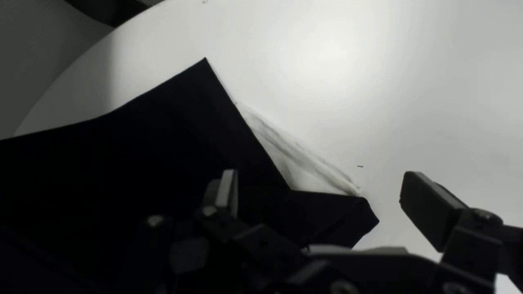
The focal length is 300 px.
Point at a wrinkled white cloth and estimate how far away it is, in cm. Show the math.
Location: (309, 174)
Endpoints: (280, 172), (301, 143)
Apparent size = sqrt((301 - 280)**2 + (172 - 143)**2) = 36 px
Physical size ~ 3.4 cm
Depth = focal length * physical size / apparent size = 300 * 3.4 / 36 = 28.3 cm
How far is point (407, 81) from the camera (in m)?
0.257
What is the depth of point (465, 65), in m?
0.246
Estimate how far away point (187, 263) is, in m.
0.111
